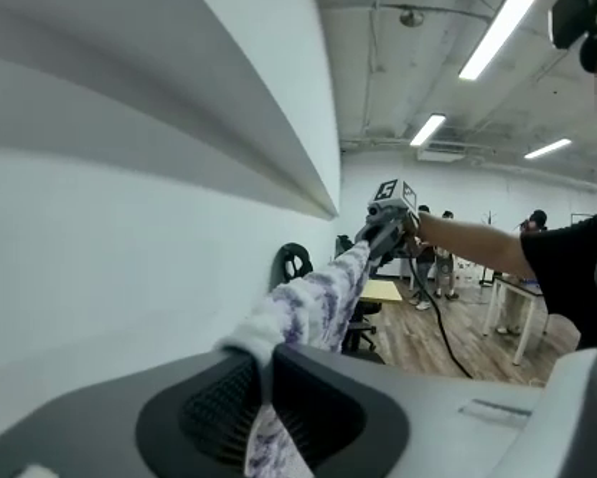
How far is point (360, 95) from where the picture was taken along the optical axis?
8.947ft

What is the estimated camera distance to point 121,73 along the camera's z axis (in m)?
0.18

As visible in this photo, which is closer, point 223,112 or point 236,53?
point 236,53

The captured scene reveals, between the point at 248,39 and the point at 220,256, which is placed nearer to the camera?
the point at 248,39

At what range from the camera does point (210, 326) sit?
0.44m

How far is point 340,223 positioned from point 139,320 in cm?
443.7

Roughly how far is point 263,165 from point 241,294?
432 mm

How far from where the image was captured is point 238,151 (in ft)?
1.75

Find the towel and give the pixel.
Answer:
[309, 307]

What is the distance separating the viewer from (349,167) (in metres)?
4.65

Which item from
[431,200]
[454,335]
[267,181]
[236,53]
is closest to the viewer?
[236,53]

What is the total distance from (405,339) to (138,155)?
9.238 ft

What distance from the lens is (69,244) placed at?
0.512ft

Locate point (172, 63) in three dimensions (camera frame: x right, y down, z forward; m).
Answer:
(-0.150, -0.225, 0.200)

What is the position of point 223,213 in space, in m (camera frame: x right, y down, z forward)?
(-0.175, -0.061, 0.483)

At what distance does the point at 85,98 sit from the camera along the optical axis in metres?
0.15

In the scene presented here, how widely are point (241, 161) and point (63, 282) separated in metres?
0.50

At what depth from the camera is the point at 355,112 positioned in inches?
125.36
